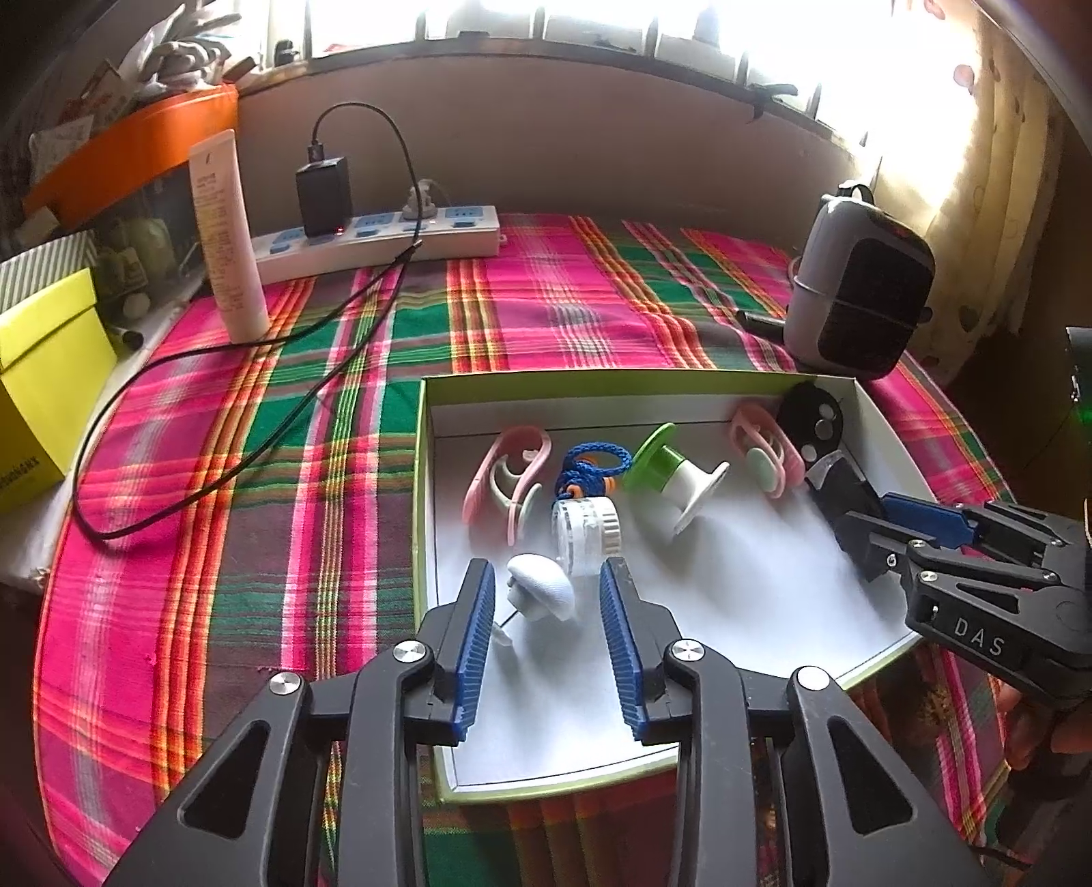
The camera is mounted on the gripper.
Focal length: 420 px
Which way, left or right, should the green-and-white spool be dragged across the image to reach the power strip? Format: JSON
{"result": "left"}
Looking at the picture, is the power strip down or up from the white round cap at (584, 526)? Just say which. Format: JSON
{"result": "up"}
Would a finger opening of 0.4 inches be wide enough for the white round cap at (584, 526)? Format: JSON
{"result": false}
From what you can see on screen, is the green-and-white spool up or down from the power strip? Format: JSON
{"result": "down"}
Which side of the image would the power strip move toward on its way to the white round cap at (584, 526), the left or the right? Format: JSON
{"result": "right"}
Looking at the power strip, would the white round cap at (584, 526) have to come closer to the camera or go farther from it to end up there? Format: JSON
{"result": "farther"}
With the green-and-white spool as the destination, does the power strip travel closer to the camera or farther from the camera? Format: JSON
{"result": "closer"}
